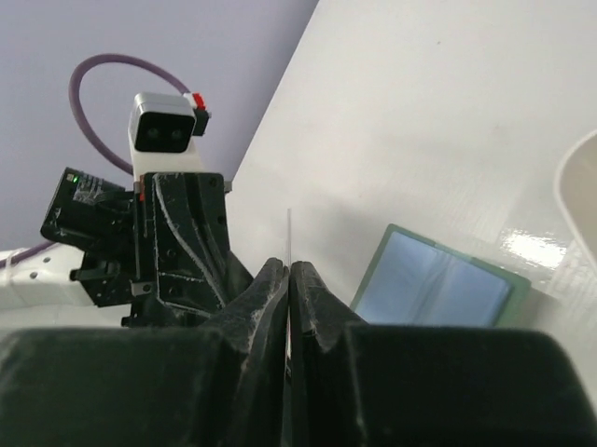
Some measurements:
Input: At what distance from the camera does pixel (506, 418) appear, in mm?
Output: ~28 mm
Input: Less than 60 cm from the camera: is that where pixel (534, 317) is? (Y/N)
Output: Y
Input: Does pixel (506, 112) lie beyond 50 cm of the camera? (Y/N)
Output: N
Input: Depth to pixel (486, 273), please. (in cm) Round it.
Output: ~28 cm
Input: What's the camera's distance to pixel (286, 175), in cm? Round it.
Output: ~57 cm
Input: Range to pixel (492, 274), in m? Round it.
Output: ~0.28 m
